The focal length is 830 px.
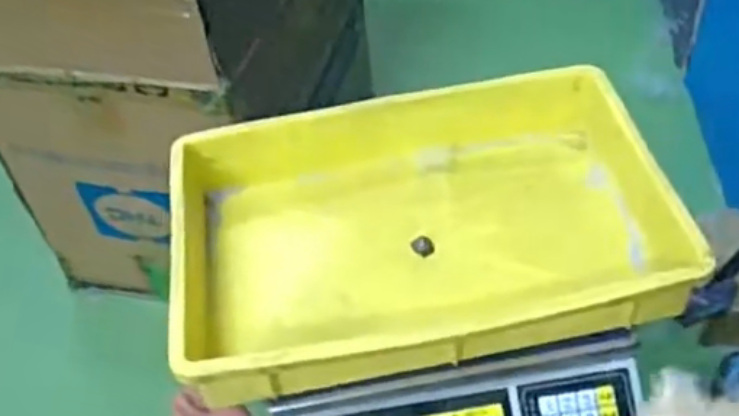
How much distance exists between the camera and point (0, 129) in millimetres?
1107

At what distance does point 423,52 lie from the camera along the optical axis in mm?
1721

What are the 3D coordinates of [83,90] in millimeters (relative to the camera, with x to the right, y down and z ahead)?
(-341, -140, 1019)

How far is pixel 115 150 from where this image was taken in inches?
41.71

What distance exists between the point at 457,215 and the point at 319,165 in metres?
0.133

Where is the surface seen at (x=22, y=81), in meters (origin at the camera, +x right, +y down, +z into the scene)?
(-0.429, -0.156, 1.063)

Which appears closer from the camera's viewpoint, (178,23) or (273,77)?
(178,23)

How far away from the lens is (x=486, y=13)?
176.9 cm

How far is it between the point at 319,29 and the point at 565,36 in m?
0.692

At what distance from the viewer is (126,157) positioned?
1.046 m

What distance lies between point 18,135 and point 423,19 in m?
0.883

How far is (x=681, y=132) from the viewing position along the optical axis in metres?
1.498

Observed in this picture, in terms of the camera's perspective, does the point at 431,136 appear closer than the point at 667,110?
Yes

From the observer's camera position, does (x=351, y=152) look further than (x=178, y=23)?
No

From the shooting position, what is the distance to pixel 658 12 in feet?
5.625

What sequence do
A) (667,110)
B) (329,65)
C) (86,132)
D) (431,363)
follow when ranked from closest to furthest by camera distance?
(431,363) → (86,132) → (329,65) → (667,110)

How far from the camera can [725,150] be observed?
53.30 inches

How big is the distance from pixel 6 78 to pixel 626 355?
832 millimetres

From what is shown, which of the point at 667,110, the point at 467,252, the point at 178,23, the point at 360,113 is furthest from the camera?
the point at 667,110

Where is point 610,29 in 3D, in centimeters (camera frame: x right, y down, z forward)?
(49.9, -36.8, 170.0)

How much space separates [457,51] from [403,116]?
1.056 metres

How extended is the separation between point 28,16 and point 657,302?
76.9 cm

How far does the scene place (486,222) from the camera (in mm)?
650
